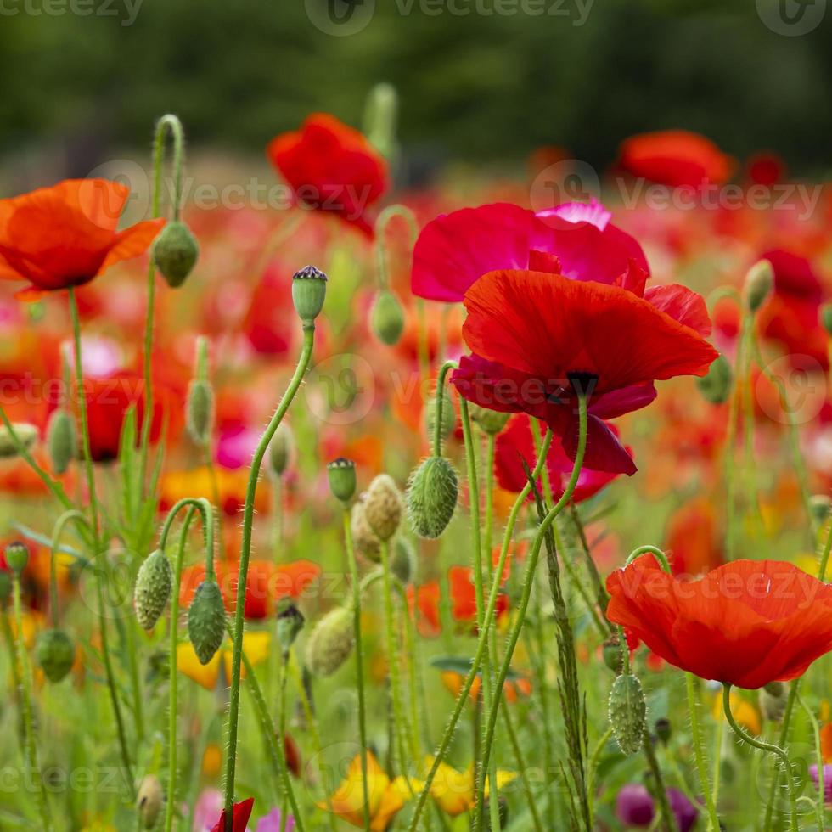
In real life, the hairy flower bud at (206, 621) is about 0.9 inches long.
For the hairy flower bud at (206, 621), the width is 0.4 inches.
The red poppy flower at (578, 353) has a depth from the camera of 19.7 inches.
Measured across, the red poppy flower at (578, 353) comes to 2.7 inches.
